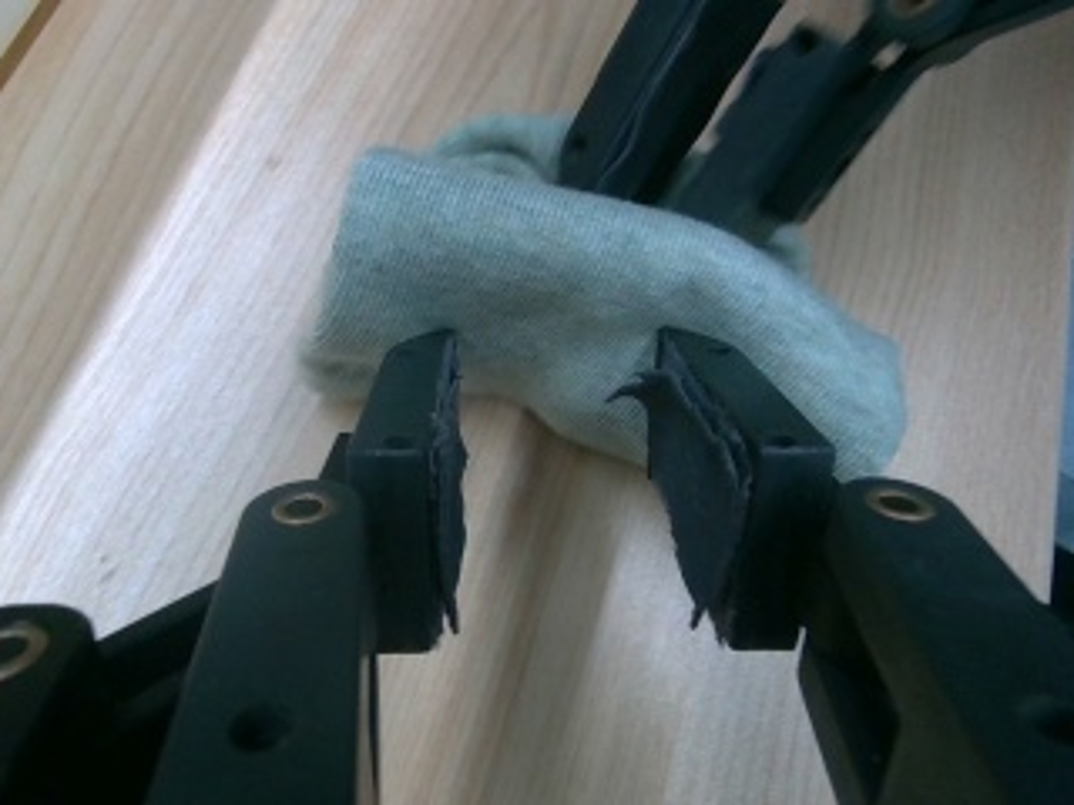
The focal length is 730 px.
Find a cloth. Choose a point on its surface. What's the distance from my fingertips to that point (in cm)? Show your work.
Where the fingertips would meet: at (535, 371), depth ≈ 10.8 cm
Cloth: at (495, 256), depth ≈ 9.0 cm
Ahead = object depth - fingertip depth = 9.0 - 10.8 = -1.8 cm
Right of the fingertips ≈ -0.6 cm
Down from the fingertips ≈ -1.3 cm
Distance = √(ahead² + right² + down²) = √((-1.8)² + (-0.6)² + (-1.3)²) = 2.3 cm
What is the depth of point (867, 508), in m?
0.070
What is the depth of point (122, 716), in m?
0.064
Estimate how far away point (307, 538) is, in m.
0.069
